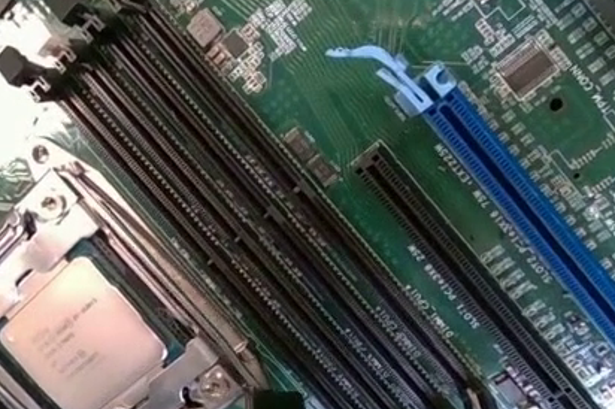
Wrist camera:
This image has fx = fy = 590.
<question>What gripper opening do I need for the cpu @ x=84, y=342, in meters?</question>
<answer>approximately 0.040m</answer>
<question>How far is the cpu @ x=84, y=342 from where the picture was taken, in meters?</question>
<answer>approximately 0.173m</answer>
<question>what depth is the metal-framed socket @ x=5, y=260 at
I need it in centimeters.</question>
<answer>approximately 17.3cm</answer>
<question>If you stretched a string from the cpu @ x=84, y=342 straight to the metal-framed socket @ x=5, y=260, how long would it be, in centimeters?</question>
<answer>approximately 3.4cm</answer>
